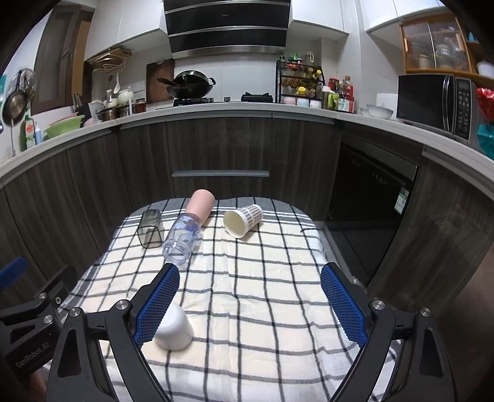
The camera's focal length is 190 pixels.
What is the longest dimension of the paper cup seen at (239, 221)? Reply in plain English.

Judging from the image, the paper cup seen at (239, 221) is about 10.3 cm long.

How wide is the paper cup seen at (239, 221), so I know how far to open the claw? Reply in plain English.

The width across the paper cup seen at (239, 221) works out to 5.9 cm.

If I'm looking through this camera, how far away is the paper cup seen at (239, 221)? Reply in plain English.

The paper cup seen at (239, 221) has a depth from the camera of 44.8 cm.

